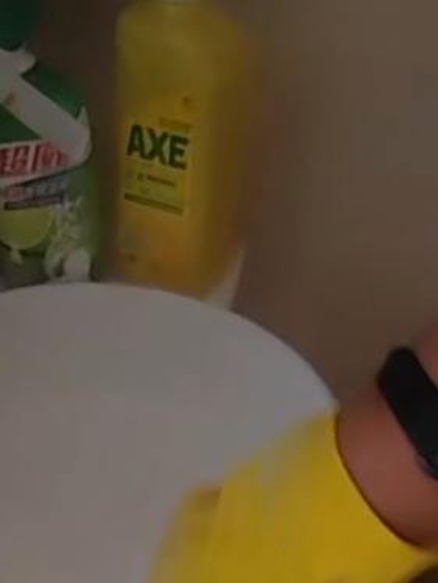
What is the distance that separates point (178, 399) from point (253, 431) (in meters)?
0.058

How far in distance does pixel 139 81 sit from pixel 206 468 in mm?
271

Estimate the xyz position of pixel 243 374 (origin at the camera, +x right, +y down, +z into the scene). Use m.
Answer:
(0.017, 0.059, 0.617)

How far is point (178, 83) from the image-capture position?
592 mm

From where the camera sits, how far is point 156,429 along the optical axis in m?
0.615

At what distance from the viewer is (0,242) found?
2.141ft

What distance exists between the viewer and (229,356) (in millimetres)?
621

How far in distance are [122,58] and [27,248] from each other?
153mm

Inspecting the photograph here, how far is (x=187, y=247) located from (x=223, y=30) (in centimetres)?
16.0

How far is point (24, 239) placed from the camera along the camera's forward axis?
0.636 meters

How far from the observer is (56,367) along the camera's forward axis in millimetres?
616

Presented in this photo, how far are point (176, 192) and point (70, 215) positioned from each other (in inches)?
3.12

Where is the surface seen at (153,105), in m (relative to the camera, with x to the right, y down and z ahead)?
(-0.046, -0.127, 0.608)

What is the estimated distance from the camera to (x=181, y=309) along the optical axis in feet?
2.076

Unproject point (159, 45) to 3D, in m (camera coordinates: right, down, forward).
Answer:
(-0.040, -0.162, 0.590)

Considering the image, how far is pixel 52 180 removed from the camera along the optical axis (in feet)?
1.952

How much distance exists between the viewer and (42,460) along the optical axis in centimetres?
59.9

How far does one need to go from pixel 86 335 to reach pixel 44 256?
0.074 m
